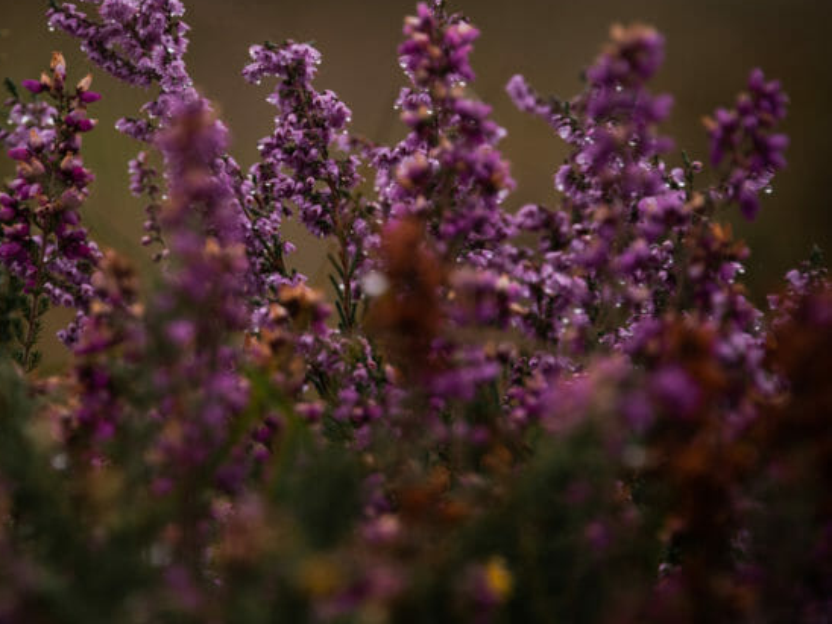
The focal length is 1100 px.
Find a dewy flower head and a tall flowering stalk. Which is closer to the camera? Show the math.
Dewy flower head: pixel (749, 143), depth: about 22.6 cm
Tall flowering stalk: pixel (44, 202), depth: about 28.1 cm
Comparison: 22.6 < 28.1
Closer to the camera: dewy flower head
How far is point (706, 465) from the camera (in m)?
0.174
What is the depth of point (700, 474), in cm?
17.4
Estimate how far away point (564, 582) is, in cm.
19.9
